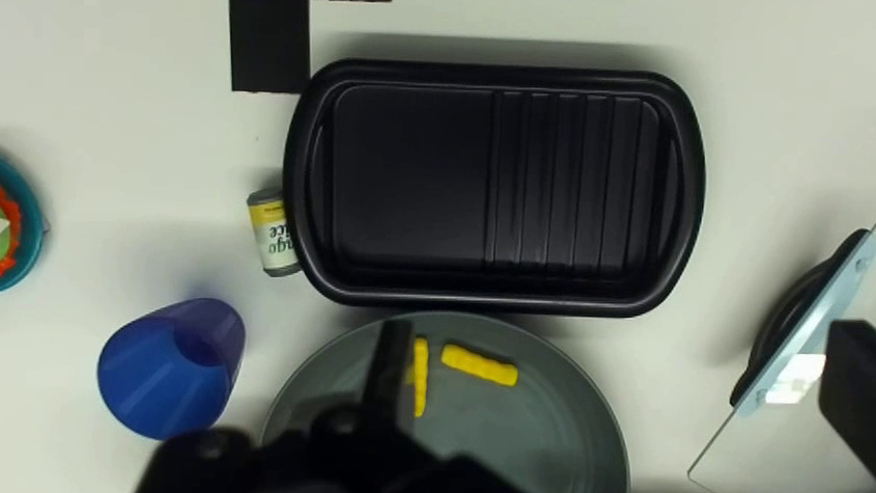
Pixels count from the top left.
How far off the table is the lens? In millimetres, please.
Roughly 494 millimetres.

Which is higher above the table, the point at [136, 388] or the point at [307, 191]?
The point at [136, 388].

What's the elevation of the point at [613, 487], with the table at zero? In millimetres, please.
Roughly 25 millimetres.

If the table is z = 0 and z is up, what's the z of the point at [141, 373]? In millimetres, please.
Roughly 42 millimetres.

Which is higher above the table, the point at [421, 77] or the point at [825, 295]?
The point at [825, 295].

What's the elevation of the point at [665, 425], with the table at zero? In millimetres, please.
Roughly 0 millimetres.

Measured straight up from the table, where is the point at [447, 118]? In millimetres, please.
Roughly 0 millimetres.

